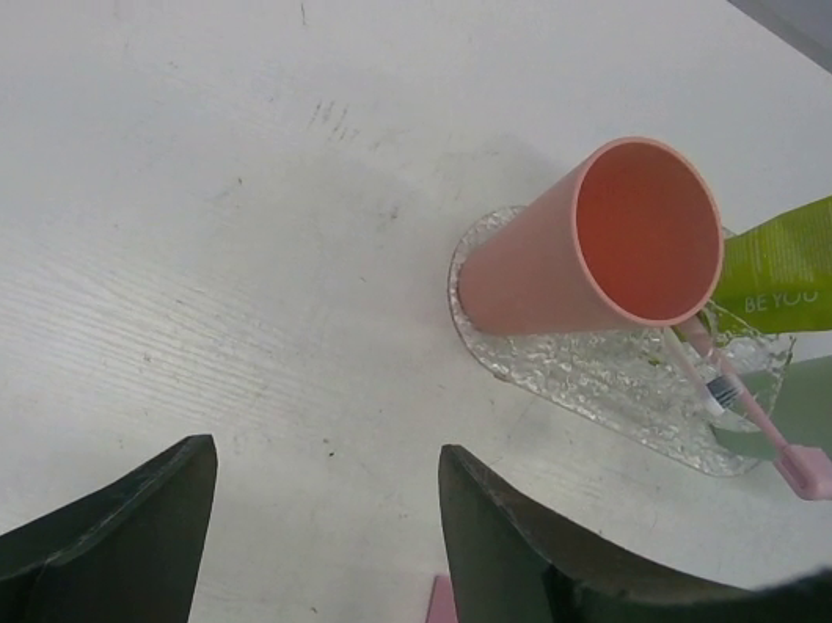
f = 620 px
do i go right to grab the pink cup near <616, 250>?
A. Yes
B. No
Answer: A. Yes
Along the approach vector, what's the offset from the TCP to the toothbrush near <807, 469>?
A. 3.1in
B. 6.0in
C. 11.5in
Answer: A. 3.1in
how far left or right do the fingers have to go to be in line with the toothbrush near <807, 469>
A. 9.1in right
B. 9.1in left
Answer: A. 9.1in right
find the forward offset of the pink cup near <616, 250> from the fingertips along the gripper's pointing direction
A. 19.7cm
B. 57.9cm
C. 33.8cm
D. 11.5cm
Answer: A. 19.7cm
